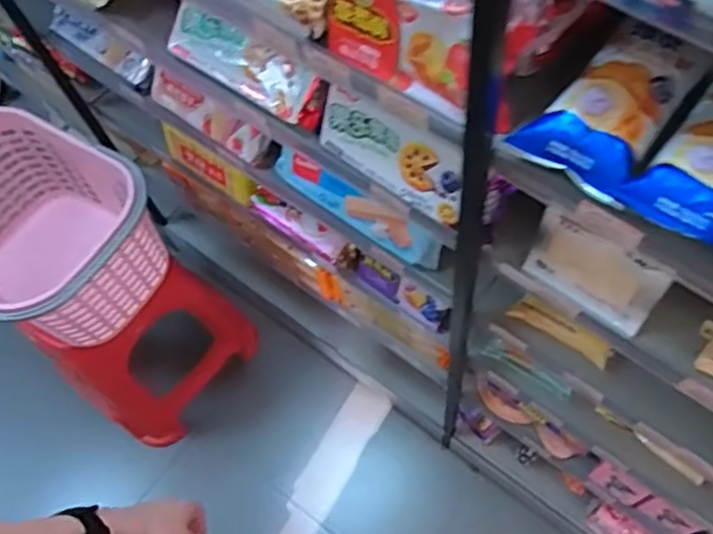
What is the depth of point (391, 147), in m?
0.725
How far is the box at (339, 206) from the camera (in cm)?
91.9
